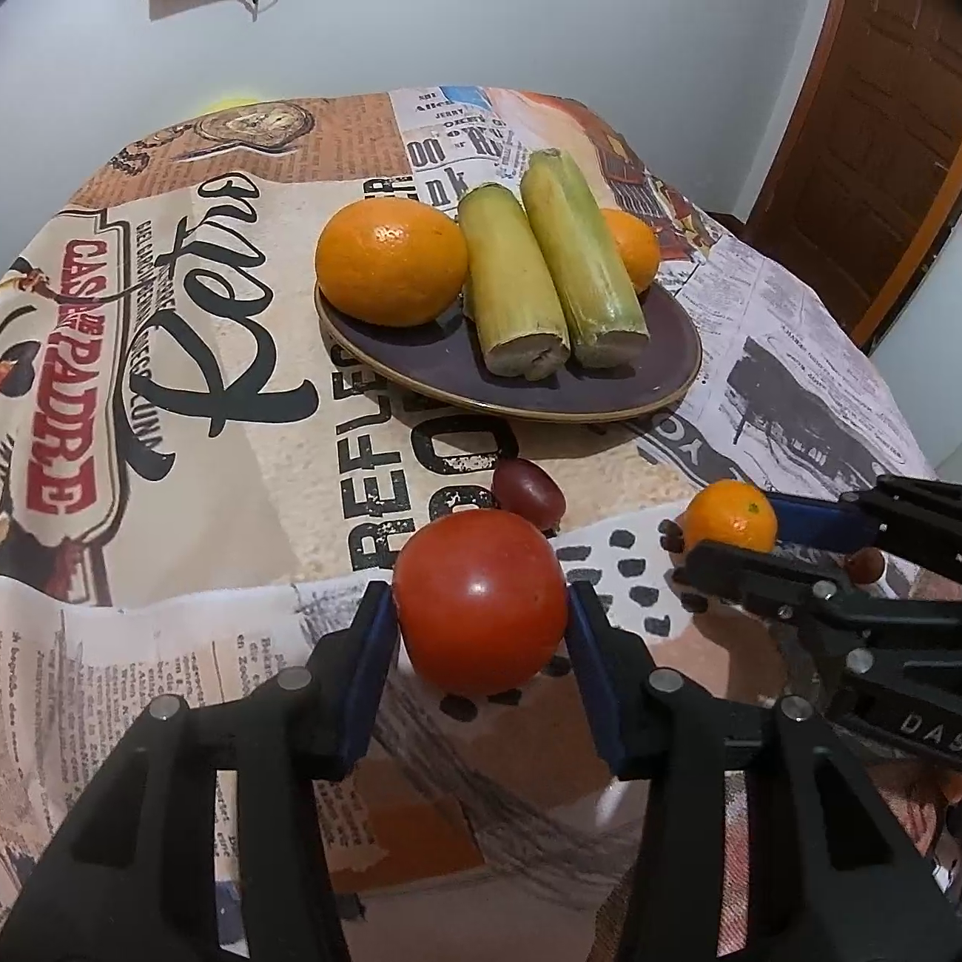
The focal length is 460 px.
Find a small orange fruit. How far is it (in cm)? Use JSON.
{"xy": [636, 238], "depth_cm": 21.3}
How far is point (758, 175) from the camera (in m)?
1.467
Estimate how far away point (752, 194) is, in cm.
156.3
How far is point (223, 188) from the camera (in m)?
0.255
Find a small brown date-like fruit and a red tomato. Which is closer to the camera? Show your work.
Small brown date-like fruit: at (525, 489), depth: about 15.2 cm
Red tomato: at (479, 579), depth: about 10.1 cm
Depths: 10.1 < 15.2
Closer: red tomato
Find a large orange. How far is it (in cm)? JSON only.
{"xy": [389, 262], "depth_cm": 16.0}
